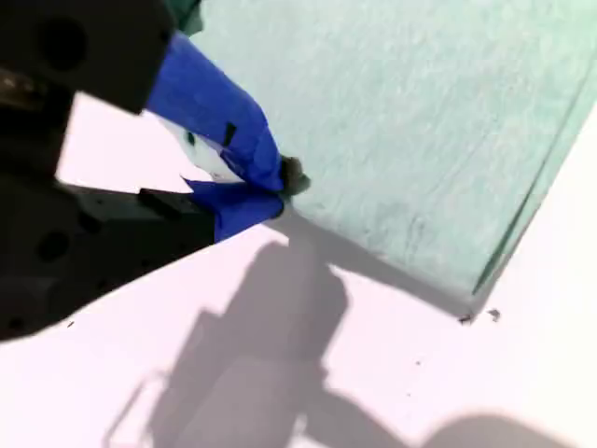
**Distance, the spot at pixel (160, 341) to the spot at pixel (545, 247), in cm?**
about 15.6 centimeters

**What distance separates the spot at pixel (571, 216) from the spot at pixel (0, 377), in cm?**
about 28.0 centimeters

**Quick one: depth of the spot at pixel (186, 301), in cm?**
about 17.9 centimeters

